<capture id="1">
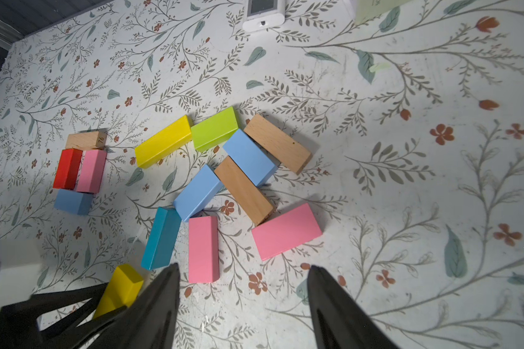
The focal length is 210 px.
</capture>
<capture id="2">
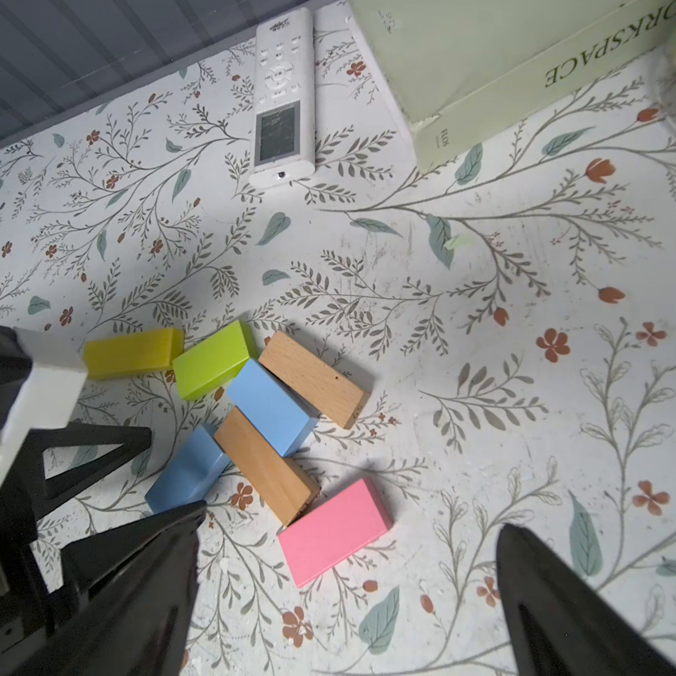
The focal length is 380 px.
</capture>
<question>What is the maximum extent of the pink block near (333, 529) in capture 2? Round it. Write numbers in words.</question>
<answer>Six centimetres</answer>
